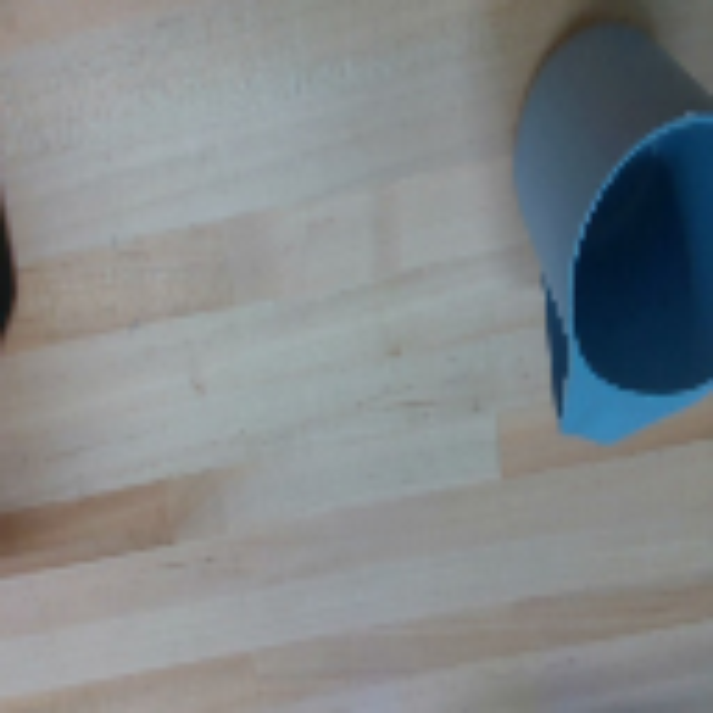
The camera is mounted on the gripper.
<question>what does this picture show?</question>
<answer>It shows a blue cup-like container on a light wooden surface, with a sliver of something dark at the left edge.</answer>
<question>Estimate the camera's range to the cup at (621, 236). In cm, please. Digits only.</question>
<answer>33.4</answer>
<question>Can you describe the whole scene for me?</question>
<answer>A blue cup-like container with a handle or spout-like part sits at the upper right, partly cut off by the frame. The surface under it is light wood made of joined strips. A bit of something dark shows at the left edge, and the rest of the surface is mostly clear.</answer>
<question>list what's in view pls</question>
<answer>Blue cup, wooden surface, dark object at left edge</answer>
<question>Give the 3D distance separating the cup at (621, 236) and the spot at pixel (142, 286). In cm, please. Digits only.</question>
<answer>23.5</answer>
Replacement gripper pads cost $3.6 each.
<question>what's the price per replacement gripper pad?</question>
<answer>Each replacement gripper pad costs $3.6.</answer>
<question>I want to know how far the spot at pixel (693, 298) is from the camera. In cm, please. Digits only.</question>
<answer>29.4</answer>
